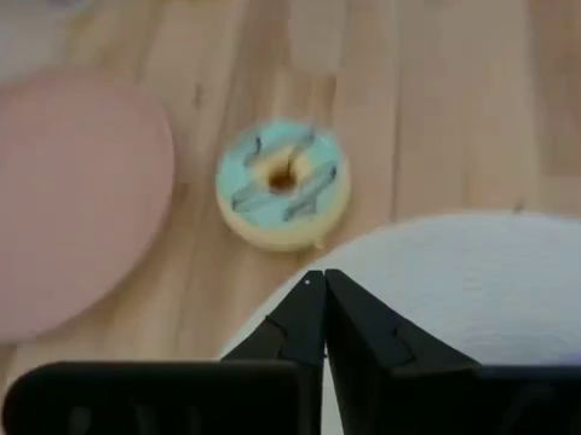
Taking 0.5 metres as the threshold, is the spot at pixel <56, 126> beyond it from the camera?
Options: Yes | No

No

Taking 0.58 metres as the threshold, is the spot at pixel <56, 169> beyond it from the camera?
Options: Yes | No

No

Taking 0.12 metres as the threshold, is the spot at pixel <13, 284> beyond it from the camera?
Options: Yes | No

Yes

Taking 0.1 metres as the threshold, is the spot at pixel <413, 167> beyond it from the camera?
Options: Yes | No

Yes

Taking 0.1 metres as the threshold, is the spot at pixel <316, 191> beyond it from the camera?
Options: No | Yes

Yes

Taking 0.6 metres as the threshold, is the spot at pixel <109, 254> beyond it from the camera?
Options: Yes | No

No

